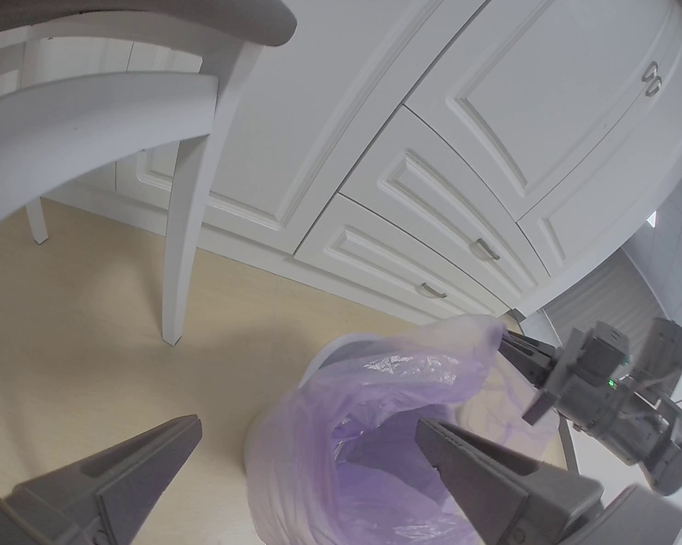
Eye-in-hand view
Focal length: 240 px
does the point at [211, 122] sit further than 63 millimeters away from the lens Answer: Yes
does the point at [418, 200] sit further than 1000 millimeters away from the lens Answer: No
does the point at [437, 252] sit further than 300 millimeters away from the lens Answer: Yes
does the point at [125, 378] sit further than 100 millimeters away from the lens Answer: Yes
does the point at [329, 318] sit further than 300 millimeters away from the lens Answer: Yes
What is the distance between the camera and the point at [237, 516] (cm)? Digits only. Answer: 21.2
